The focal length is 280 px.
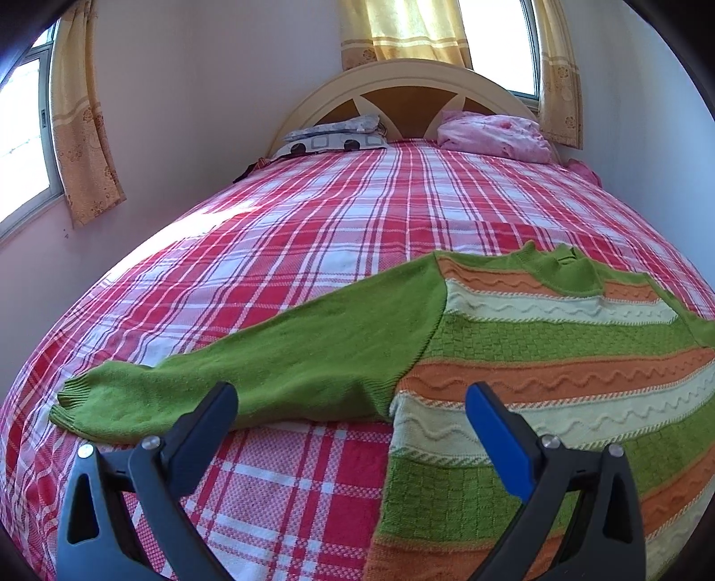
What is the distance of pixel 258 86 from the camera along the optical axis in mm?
1330

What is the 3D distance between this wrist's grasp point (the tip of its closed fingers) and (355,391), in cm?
4.0

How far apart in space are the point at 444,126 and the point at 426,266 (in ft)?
4.218

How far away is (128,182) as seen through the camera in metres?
1.024

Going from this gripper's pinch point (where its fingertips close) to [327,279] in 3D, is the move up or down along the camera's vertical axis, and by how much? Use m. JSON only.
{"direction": "up", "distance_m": 0.064}

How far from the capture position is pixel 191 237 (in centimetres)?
49.3

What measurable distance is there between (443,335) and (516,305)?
9.1 cm

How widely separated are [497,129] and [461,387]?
134.4 cm

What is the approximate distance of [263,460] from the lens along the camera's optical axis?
0.487 feet

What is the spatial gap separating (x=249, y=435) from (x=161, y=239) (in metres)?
0.598

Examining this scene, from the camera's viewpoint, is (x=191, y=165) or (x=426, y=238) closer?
(x=426, y=238)

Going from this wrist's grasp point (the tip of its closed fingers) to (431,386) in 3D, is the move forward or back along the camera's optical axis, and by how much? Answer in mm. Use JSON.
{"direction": "forward", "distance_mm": 39}

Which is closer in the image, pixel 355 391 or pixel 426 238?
pixel 355 391

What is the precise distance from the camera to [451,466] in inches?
5.08

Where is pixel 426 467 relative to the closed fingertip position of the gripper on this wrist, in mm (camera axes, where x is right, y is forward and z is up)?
(43, -3, -54)

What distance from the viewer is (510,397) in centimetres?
15.4

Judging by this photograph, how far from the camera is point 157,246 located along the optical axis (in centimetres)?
50.0

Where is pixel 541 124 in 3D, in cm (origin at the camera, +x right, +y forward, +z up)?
(116.2, 106.5, 109.0)

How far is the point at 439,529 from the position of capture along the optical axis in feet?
0.327

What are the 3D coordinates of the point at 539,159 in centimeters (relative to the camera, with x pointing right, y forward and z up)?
(87.1, 89.2, 66.9)

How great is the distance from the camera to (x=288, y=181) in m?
0.784

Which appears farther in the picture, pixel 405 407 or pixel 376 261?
pixel 376 261

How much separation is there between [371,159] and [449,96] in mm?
878

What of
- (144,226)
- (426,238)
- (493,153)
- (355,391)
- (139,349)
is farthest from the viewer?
(144,226)

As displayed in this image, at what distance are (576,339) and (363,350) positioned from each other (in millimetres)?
190

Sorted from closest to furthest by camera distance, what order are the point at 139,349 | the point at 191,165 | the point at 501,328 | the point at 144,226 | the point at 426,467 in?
the point at 426,467, the point at 501,328, the point at 139,349, the point at 144,226, the point at 191,165

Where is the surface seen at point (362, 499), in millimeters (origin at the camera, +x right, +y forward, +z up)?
(8, 126, -109)
